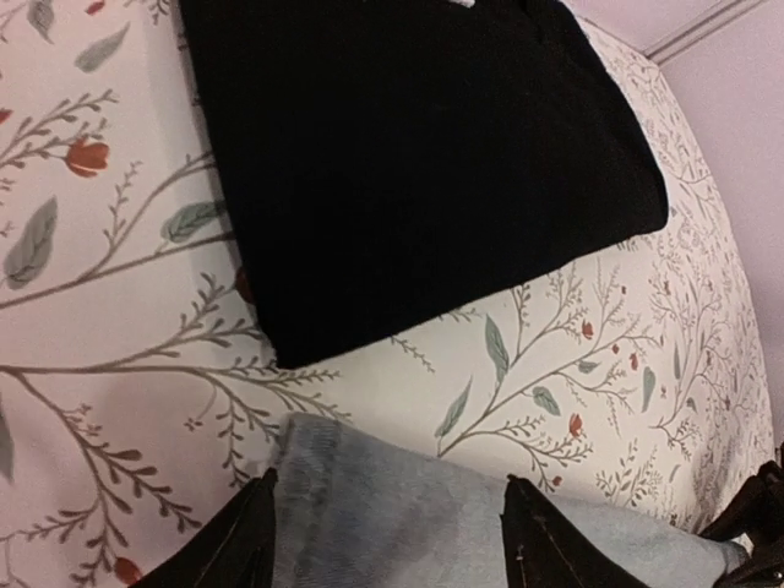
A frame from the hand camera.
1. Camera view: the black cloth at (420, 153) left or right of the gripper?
right
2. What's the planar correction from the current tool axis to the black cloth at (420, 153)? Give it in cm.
1.2 to the right and 6.7 up
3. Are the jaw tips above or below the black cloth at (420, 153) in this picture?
below
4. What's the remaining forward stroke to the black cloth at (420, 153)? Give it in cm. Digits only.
10.0
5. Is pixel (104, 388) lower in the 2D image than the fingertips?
no
